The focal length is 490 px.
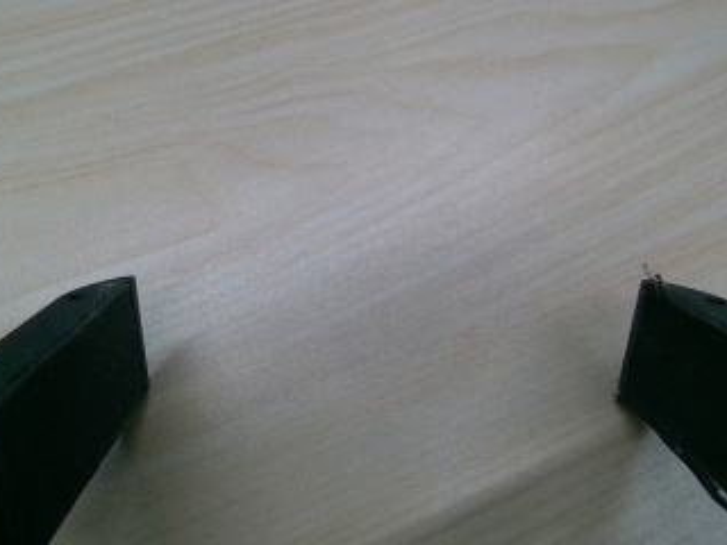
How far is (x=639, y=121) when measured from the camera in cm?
13.0

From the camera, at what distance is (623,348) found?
0.103 m

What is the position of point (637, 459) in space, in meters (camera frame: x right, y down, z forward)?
(0.050, 0.034, 0.093)

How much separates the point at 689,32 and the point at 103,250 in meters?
0.169

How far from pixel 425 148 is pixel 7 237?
101mm

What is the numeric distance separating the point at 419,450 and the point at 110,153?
0.101 metres

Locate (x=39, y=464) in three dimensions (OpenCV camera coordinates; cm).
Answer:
(-4.1, 2.4, 5.9)

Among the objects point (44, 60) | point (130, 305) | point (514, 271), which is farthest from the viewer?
point (44, 60)

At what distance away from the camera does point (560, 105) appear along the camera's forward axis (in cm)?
13.2

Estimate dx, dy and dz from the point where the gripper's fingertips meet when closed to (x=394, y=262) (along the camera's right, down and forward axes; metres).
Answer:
(0.002, -0.009, -0.004)

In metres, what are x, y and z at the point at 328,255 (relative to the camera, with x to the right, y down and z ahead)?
(-0.008, -0.004, 0.109)

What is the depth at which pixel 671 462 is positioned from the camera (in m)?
0.093

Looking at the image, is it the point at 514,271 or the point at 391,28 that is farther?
the point at 391,28

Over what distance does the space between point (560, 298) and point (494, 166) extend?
0.036 m

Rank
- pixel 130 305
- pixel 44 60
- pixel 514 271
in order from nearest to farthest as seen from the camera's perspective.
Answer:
pixel 130 305
pixel 514 271
pixel 44 60

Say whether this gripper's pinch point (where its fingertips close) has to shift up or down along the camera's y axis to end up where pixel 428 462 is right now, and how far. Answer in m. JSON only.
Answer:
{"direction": "down", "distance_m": 0.028}

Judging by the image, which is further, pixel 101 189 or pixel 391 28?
pixel 391 28

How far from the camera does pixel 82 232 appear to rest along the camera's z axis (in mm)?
109

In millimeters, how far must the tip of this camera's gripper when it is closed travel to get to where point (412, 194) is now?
26

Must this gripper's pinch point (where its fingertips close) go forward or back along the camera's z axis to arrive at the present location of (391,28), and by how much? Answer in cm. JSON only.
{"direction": "forward", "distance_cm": 3.0}

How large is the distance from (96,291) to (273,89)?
0.078 m

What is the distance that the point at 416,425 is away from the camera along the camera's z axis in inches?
3.69

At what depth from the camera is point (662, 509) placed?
0.089 meters

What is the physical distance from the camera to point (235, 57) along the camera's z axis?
0.445 ft

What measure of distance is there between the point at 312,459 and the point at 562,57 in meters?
0.125

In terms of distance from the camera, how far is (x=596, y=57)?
0.459ft

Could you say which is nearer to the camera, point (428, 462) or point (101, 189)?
point (428, 462)
